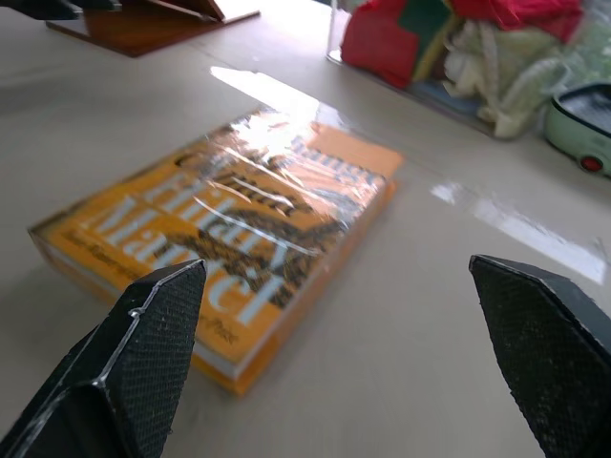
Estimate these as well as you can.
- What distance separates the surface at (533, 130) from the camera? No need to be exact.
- I'd say 16 in.
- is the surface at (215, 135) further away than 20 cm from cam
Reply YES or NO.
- YES
